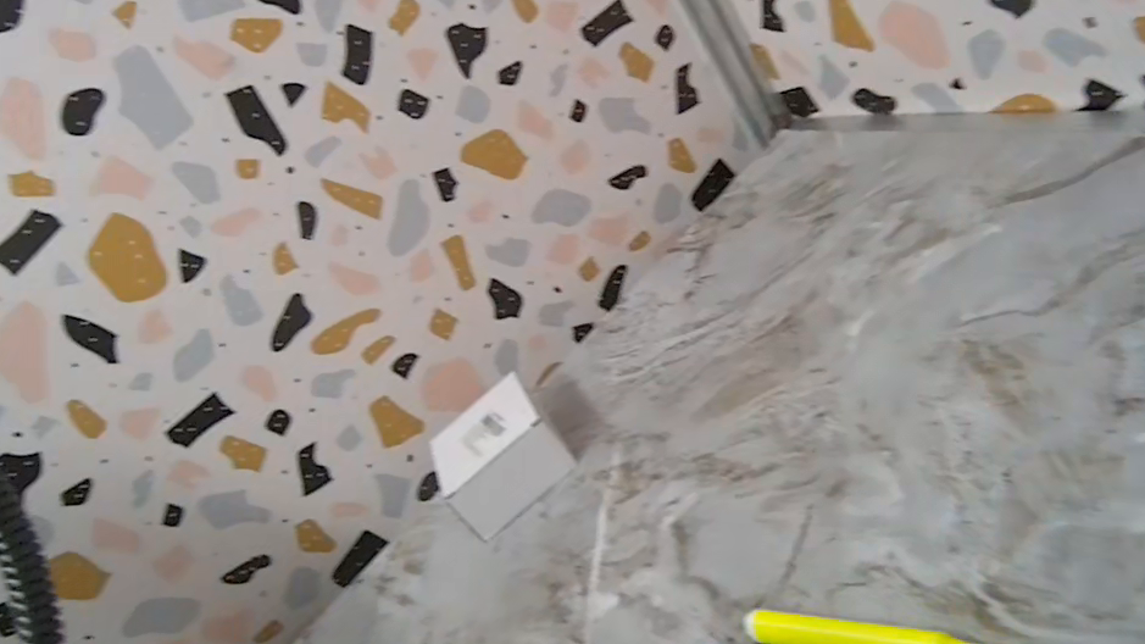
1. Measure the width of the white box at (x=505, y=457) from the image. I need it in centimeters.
approximately 8.8 centimeters
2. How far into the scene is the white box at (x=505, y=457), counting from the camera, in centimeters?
approximately 60.6 centimeters
